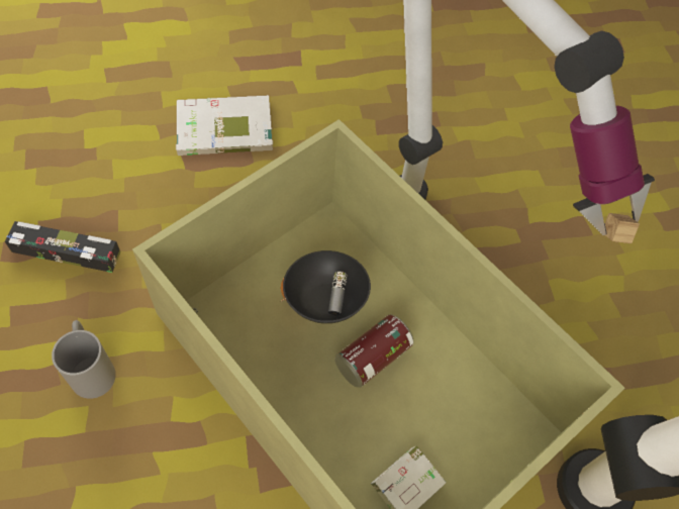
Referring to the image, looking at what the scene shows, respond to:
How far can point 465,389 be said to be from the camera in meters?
1.220

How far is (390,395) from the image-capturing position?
1.208 metres

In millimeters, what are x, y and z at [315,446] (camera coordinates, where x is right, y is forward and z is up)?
(-38, 1159, -305)

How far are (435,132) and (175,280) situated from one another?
0.504 metres

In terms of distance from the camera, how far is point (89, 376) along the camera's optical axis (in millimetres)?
1109

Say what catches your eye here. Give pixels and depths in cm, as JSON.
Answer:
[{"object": "battery", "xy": [337, 293], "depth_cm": 119.3}, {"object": "box", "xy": [63, 246], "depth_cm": 127.3}, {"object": "mug", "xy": [79, 359], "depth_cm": 119.6}]

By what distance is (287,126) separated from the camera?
1.484 m

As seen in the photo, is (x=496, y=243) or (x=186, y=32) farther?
(x=186, y=32)

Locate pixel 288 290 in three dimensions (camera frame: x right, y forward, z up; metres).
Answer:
(-0.084, 1.197, -0.059)

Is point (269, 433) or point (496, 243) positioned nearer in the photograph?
point (269, 433)

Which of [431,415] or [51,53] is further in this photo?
[51,53]

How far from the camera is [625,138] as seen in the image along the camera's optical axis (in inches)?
34.21

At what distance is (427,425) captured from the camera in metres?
1.186

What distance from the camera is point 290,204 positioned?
1285mm

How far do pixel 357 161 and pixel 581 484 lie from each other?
24.09 inches

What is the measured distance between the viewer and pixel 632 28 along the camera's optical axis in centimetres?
167.7

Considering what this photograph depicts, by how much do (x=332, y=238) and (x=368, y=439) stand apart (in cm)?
37.7

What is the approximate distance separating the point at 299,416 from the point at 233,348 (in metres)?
0.162
